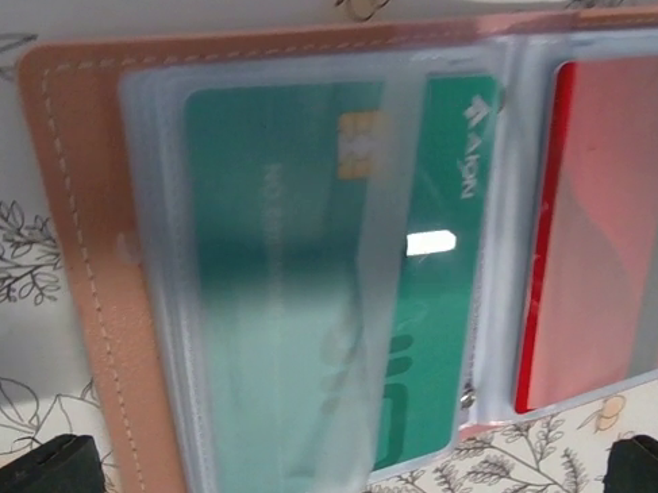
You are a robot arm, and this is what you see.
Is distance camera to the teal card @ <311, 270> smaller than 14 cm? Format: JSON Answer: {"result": true}
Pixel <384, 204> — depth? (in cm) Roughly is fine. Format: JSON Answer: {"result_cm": 10}
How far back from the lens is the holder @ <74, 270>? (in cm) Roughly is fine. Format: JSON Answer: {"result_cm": 10}
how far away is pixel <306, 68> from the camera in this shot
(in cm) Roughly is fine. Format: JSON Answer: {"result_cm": 9}
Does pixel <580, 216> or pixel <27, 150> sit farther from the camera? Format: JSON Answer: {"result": "pixel <580, 216>"}
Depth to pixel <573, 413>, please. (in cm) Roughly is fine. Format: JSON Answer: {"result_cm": 17}
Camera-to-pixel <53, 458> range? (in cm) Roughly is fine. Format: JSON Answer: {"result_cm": 8}
